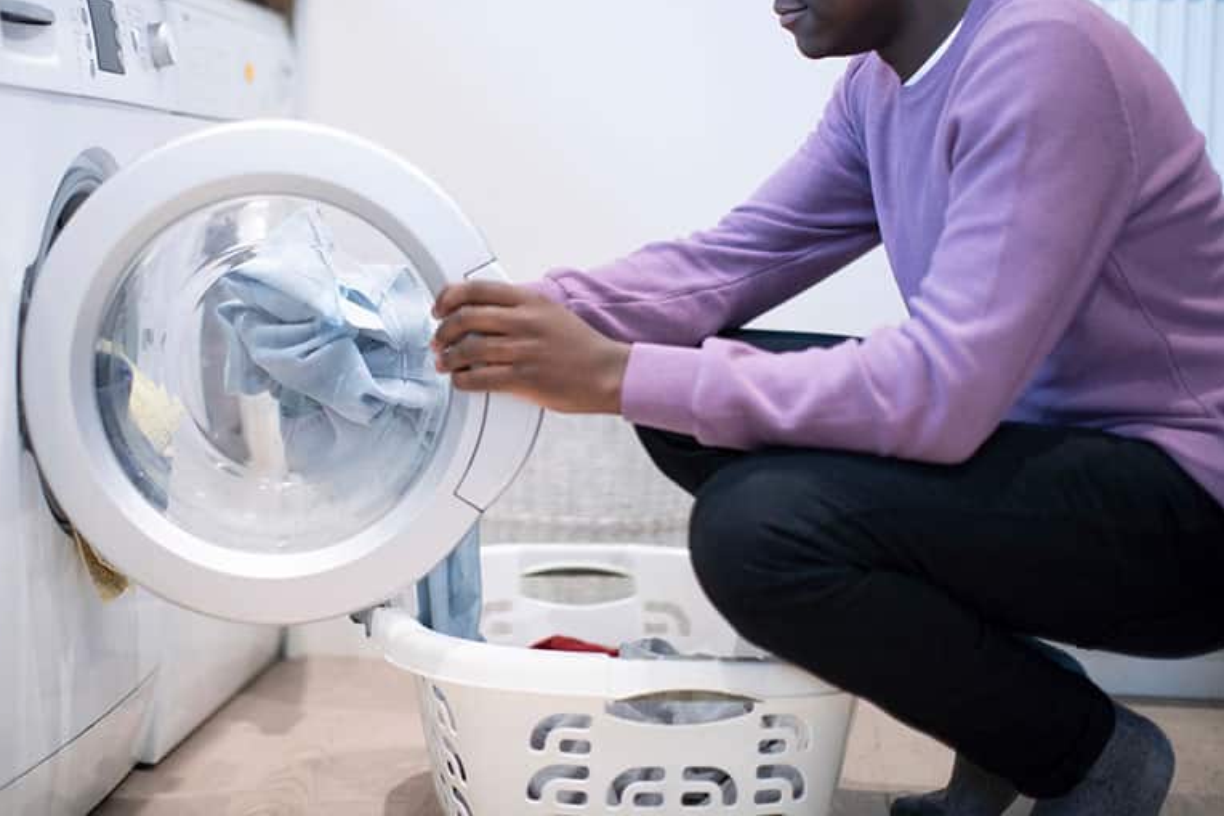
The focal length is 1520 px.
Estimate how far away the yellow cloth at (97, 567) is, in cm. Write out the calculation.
Edges: (69, 533), (128, 589)
Physical size ≈ 7.8 cm
Size in pixels = √((128 − 69)² + (589 − 533)²) = 81 px
Depth = focal length × physical size ÷ size in pixels = 1520 × 7.8 ÷ 81 = 146.4 cm
